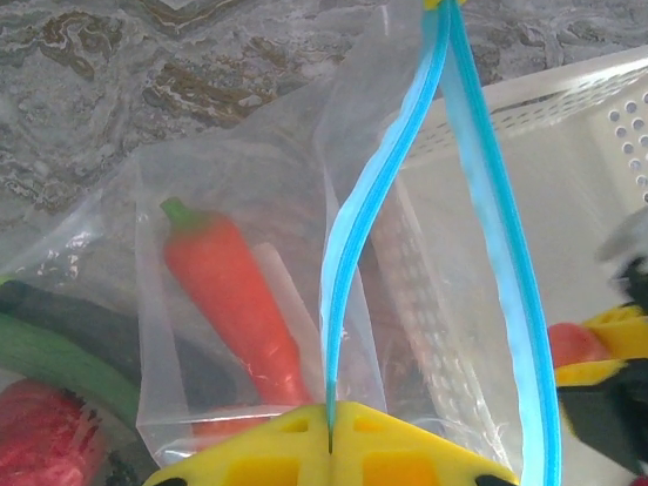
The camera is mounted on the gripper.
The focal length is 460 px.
The distance between the camera and the zip-top bag seen at (221, 195) comes out to 0.313 metres.
In the depth comparison of the toy carrot seen at (233, 302) and the spot at pixel (68, 427), the closer one is the spot at pixel (68, 427).
The spot at pixel (204, 25) has a depth from the camera of 0.332 metres.
Comparing the spot at pixel (214, 81) with the spot at pixel (157, 371), the nearer to the camera is the spot at pixel (157, 371).
Between the toy carrot seen at (233, 302) and the zip-top bag seen at (221, 195), the distance is 0.083 metres.
Looking at the spot at pixel (639, 390) and the spot at pixel (188, 200), the one further back is the spot at pixel (188, 200).
The estimated depth of the spot at pixel (627, 262) from the camera is 0.198 metres.
The vector from the spot at pixel (639, 390) to the spot at pixel (68, 427) has a length of 0.273 metres.
